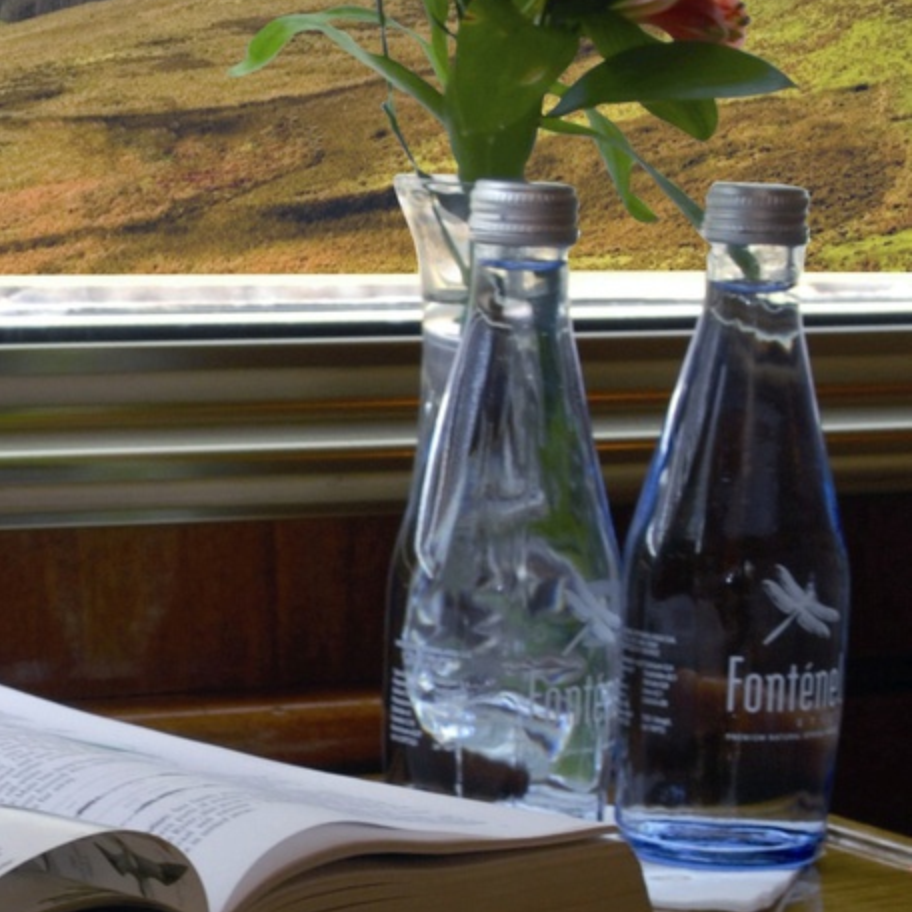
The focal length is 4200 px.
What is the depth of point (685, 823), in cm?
126.4
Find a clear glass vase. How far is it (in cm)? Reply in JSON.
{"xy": [439, 359], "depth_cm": 128.0}
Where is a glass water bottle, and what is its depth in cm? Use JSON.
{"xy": [735, 569], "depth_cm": 124.5}
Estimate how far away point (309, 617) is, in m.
1.570
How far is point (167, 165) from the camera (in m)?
1.691
